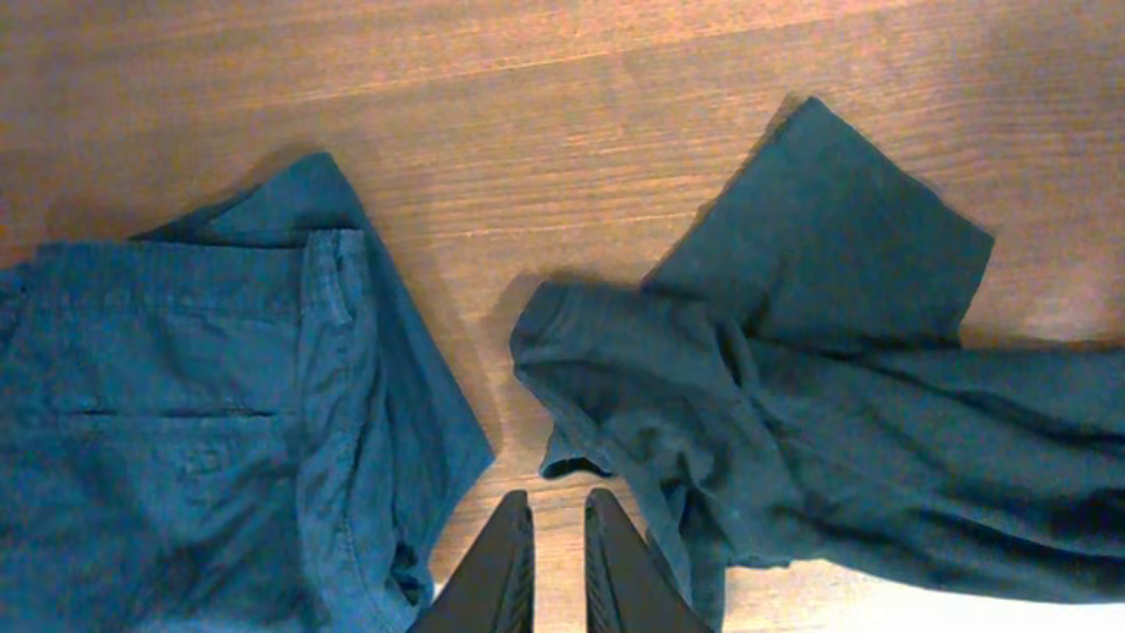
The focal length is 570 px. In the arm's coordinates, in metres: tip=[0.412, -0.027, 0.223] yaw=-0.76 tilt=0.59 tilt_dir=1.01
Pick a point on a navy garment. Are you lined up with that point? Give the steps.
Navy garment: at (243, 447)
Where the gripper would land: (610, 429)
Gap right in the image ~ -0.208 m
Gap up in the image ~ -0.015 m
Image right, in the arm's axes = (cos(yaw), sin(yaw)) = (cos(-0.76), sin(-0.76)) = (0.725, -0.689)
Image up, in the arm's axes = (-sin(yaw), cos(yaw)) = (0.689, 0.725)
Move = gap right * image right + gap up * image up = -0.208 * (0.725, -0.689) + (-0.015) * (0.689, 0.725) = (-0.161, 0.132) m
Target = tip + move = (0.412, -0.027) + (-0.161, 0.132) = (0.251, 0.105) m
Length of the move = sqrt((-0.161)**2 + 0.132**2) = 0.208 m
Lined up (within 0.02 m)? 0.208 >= 0.02, so no
